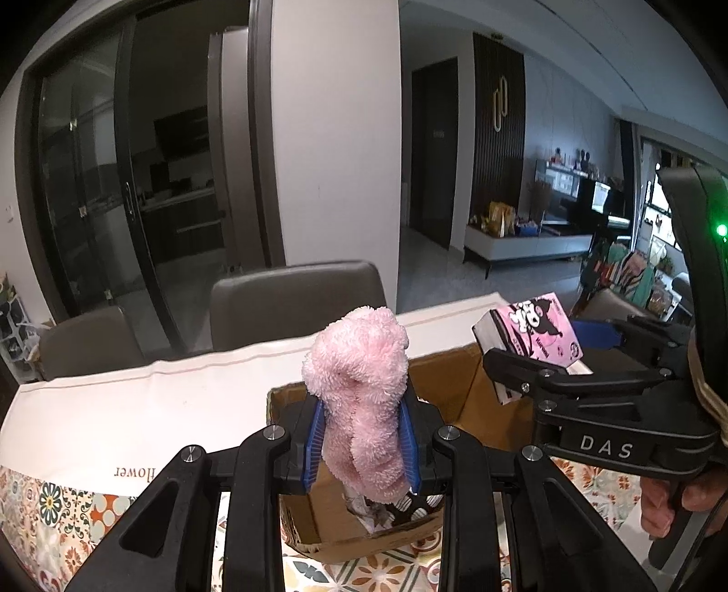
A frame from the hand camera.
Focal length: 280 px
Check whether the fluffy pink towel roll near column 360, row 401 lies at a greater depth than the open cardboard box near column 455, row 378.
no
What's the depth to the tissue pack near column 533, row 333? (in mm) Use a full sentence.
The tissue pack near column 533, row 333 lies at roughly 137 millimetres from the camera.
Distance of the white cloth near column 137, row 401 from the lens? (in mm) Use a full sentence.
Along the camera's viewing axis, the white cloth near column 137, row 401 is 374 millimetres out.
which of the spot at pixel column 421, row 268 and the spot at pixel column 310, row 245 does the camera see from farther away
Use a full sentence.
Comparing how far the spot at pixel column 421, row 268 and the spot at pixel column 310, row 245 are from the camera, the farther is the spot at pixel column 421, row 268.
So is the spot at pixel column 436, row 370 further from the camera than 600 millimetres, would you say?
no
